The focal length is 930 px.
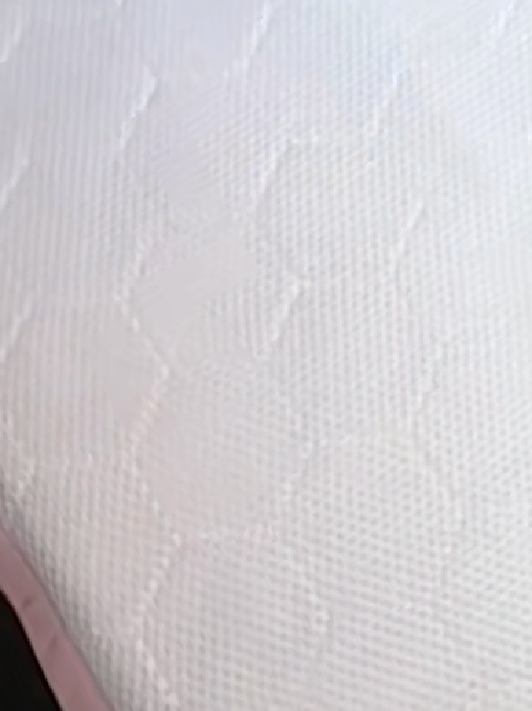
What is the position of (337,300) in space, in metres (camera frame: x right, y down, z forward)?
(0.022, -0.017, 0.290)

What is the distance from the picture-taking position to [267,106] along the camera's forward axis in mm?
301

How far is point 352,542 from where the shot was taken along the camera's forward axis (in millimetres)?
276

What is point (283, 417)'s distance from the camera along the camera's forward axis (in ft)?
0.93

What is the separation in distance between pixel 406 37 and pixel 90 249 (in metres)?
0.13

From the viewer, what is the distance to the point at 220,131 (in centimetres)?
29.9

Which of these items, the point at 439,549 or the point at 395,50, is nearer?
the point at 439,549

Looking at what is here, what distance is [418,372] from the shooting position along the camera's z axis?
28.6 centimetres

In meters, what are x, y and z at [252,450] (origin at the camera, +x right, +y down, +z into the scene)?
(-0.004, 0.028, 0.280)

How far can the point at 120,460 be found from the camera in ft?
0.90

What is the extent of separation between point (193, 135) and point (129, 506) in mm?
120

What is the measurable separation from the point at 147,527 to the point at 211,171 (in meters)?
0.11

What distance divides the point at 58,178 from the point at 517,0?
0.546ft

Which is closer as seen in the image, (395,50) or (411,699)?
(411,699)

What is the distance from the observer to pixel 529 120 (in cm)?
30.3

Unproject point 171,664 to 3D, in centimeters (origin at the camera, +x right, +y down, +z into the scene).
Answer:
(-2.7, 8.7, 26.6)

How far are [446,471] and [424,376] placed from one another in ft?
0.10

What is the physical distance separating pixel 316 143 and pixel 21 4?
0.11m

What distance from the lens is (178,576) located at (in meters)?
0.27

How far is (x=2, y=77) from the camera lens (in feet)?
0.98
